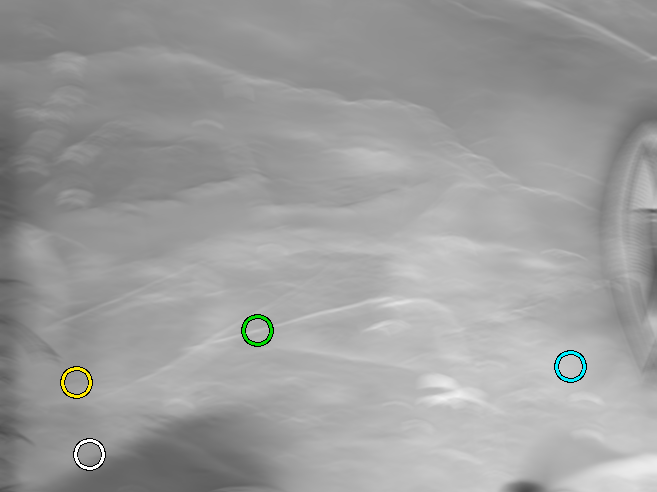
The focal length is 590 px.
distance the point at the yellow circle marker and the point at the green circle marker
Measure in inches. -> approximately 3.1 inches
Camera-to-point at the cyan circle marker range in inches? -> approximately 12.1 inches
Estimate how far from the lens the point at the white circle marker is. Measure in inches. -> approximately 12.9 inches
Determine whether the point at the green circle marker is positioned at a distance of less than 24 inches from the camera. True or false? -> true
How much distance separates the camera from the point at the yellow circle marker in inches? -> approximately 13.1 inches
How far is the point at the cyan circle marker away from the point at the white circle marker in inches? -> approximately 9.1 inches
